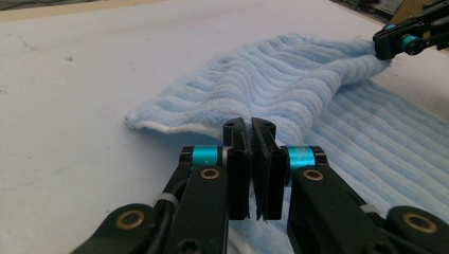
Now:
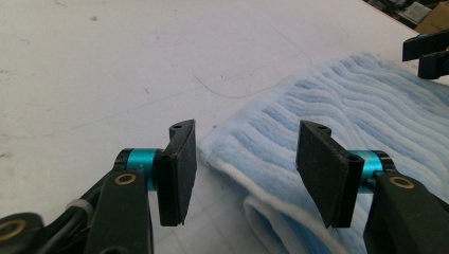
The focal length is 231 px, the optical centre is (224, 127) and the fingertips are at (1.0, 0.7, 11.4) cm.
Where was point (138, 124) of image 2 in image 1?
[119, 160]
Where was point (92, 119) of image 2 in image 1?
[73, 160]
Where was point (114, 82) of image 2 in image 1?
[93, 120]
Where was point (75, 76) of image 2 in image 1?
[54, 120]
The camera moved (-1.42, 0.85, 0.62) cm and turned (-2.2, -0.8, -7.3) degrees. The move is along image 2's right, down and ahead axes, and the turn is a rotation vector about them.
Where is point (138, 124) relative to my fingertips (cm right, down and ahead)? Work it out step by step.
Match in image 1: (119, 160)
Lens distortion: small
Corrected for the turn = (119, 160) rotated by (2.2, 0.8, 7.3) degrees = (120, 138)
Disparity in x = 120 − 138 = -18 px
Pixels from centre = 120 − 224 = -104 px
Depth = (focal length × move right − pixels from centre × move ahead) / disparity = (231 × (-1.42) − (-104) × 0.62) / (-18) = (-328.02 − (-64.48)) / (-18) = -263.54 / (-18) = 14.6 cm
Right of the camera = (x − centre x) × depth / focal length = (138 − 224) × 14.6 / 231 = -5.4 cm
Down from the camera = (y − centre y) × depth / focal length = (124 − 127) × 14.6 / 231 = -0.2 cm
From the fingertips = (right, down, depth) − fingertips = (-5.4, -0.2, 14.6) − (1.0, 0.7, 11.4) = (-6.4, -0.9, 3.2) cm
Would closing now pinch that exact spot? no
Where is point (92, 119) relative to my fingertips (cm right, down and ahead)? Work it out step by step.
Match in image 1: (73, 160)
Lens distortion: small
Corrected for the turn = (73, 160) rotated by (2.2, 0.8, 7.3) degrees = (76, 132)
Disparity in x = 76 − 92 = -16 px
Pixels from centre = 76 − 224 = -148 px
Depth = (focal length × move right − pixels from centre × move ahead) / disparity = (231 × (-1.42) − (-148) × 0.62) / (-16) = (-328.02 − (-91.76)) / (-16) = -236.26 / (-16) = 14.8 cm
Right of the camera = (x − centre x) × depth / focal length = (92 − 224) × 14.8 / 231 = -8.5 cm
Down from the camera = (y − centre y) × depth / focal length = (119 − 127) × 14.8 / 231 = -0.5 cm
From the fingertips = (right, down, depth) − fingertips = (-8.5, -0.5, 14.8) − (1.0, 0.7, 11.4) = (-9.5, -1.2, 3.4) cm
Would closing now pinch that exact spot? no
